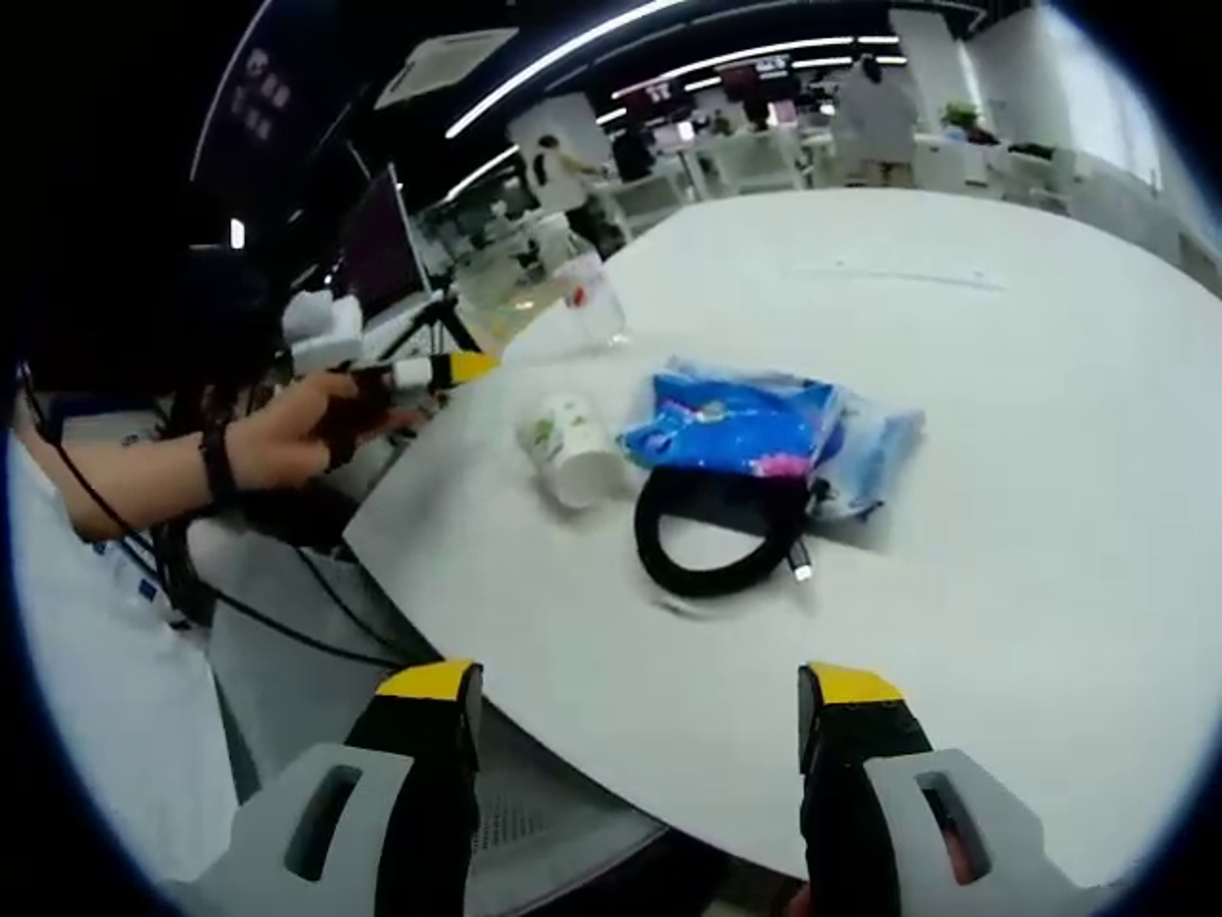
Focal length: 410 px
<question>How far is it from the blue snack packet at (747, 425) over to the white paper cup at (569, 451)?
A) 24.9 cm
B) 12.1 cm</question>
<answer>B</answer>
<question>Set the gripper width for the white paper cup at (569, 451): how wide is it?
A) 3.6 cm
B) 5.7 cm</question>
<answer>B</answer>
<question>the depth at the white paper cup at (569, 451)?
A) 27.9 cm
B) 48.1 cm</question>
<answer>A</answer>
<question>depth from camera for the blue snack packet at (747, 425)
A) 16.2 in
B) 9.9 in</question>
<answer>B</answer>
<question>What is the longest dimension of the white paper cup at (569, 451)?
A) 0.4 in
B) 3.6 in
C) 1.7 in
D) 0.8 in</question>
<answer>B</answer>
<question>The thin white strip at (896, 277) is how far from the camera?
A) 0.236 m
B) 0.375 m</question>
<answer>B</answer>
